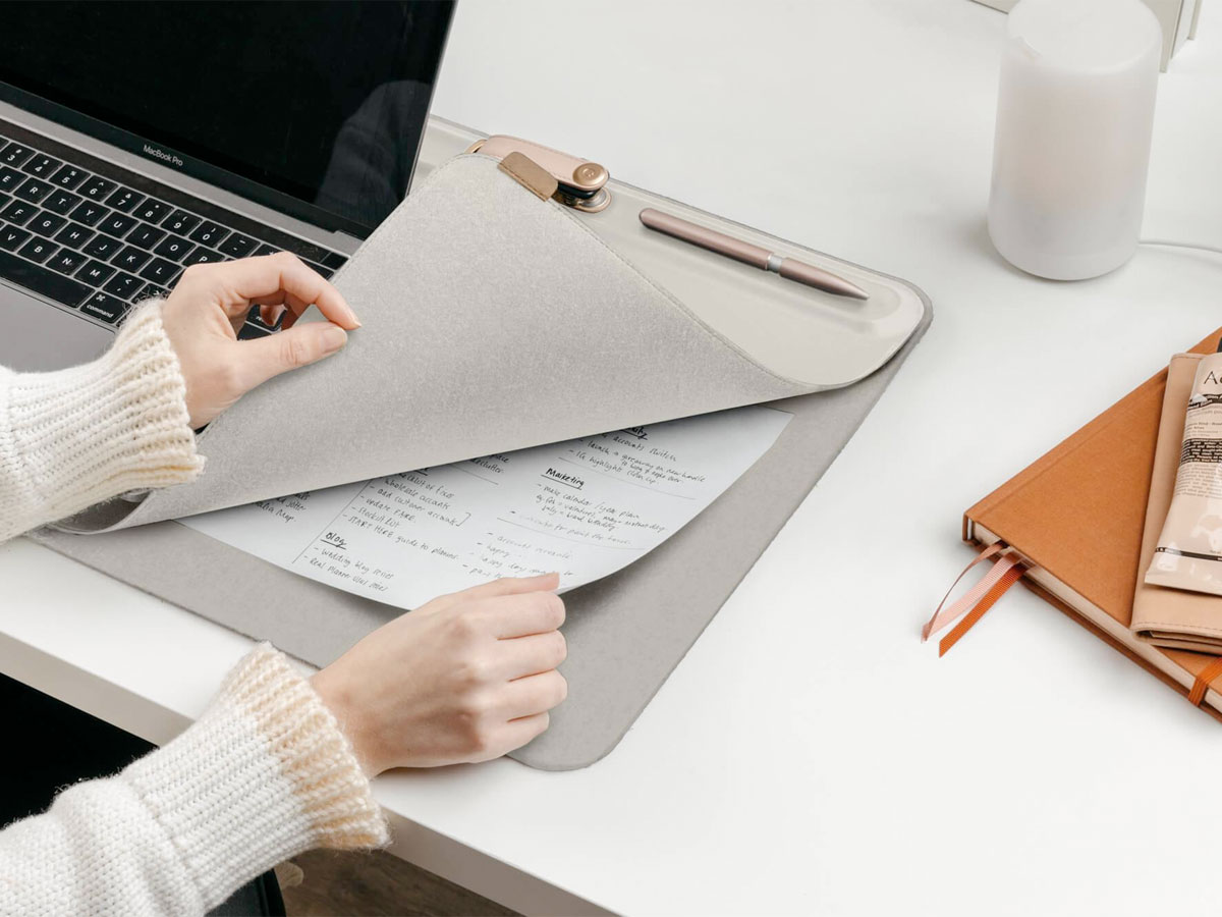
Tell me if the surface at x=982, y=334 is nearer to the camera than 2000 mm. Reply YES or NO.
YES
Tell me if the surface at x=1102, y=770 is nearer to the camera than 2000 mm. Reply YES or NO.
YES
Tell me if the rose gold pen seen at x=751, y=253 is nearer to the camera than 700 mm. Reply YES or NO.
NO
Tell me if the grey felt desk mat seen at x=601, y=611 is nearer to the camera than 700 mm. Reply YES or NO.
NO
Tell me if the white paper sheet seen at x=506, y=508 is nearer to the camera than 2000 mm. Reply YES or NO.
YES
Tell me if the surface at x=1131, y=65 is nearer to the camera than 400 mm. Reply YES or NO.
NO
